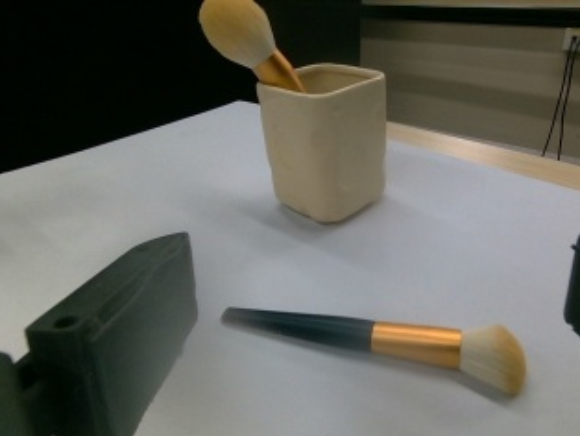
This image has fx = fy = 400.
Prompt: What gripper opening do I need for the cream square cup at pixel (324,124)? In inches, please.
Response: 3.8

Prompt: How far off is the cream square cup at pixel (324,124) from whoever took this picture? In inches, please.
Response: 11.0

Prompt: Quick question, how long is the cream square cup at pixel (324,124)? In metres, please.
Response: 0.136

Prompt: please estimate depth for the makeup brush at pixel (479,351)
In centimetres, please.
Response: 19.5

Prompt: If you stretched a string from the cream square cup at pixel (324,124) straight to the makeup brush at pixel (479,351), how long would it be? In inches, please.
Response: 6.9

